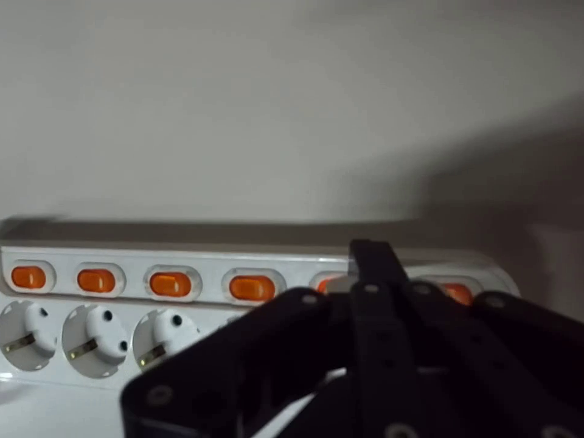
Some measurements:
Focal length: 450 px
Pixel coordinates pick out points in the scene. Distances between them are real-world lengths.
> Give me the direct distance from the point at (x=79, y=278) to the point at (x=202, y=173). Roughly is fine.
Approximately 8 cm.
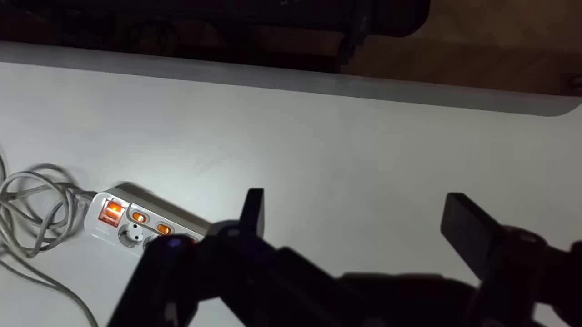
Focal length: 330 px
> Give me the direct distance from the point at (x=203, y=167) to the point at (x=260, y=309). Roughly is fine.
Approximately 46 cm.
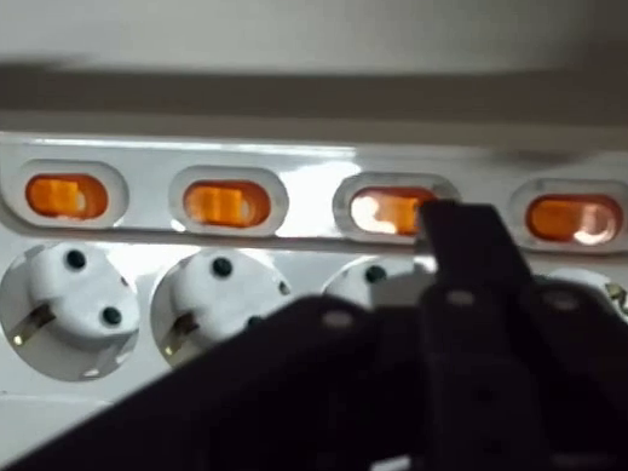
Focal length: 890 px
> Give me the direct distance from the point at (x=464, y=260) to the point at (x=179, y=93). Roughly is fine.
Approximately 13 cm.
